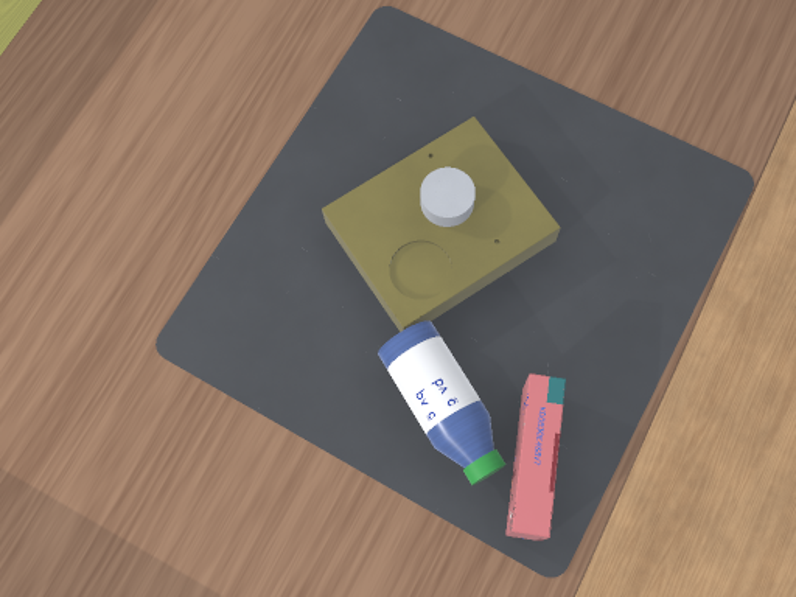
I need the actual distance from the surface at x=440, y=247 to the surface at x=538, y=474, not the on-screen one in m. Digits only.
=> 0.198
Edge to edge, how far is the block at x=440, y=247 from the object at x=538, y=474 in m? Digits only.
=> 0.088
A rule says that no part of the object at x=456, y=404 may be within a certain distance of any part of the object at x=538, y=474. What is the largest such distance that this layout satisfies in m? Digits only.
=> 0.008
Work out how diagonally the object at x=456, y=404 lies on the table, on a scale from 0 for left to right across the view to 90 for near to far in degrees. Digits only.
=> 60
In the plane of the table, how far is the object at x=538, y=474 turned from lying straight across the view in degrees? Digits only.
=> 81
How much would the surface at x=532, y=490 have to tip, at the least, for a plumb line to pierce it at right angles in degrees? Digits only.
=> 0
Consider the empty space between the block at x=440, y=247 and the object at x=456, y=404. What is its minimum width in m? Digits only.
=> 0.007
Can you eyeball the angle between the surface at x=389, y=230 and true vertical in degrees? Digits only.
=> 90
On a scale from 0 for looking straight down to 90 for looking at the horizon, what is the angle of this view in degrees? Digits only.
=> 18
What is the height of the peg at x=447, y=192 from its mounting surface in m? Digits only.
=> 0.019
